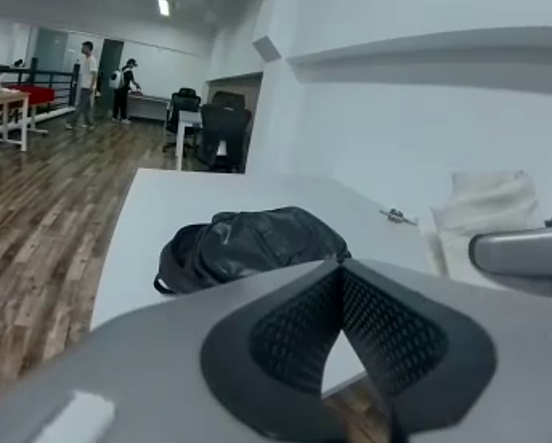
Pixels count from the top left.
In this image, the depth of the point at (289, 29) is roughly 145.4 cm.
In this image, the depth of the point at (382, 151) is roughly 102.8 cm.
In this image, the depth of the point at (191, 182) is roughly 98.8 cm.
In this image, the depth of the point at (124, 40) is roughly 433.4 cm.
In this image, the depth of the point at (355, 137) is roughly 118.8 cm.
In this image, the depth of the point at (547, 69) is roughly 33.1 cm.
